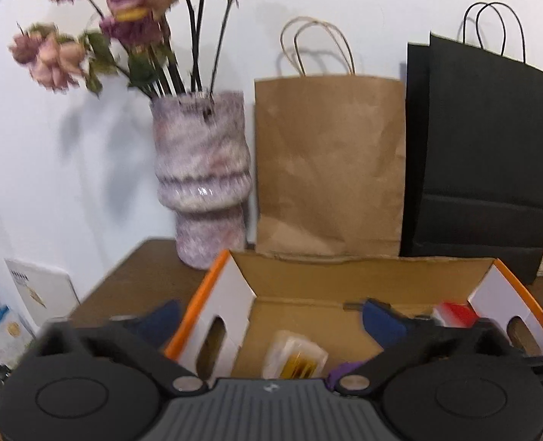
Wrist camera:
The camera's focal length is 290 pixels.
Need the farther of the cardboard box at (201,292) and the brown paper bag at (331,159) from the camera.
the brown paper bag
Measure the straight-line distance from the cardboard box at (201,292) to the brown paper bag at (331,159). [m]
0.229 m
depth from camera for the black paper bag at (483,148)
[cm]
26.9 cm
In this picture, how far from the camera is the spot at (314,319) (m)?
0.297 m
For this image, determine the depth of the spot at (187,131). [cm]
30.7 cm
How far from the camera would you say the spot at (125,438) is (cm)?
3.6 cm
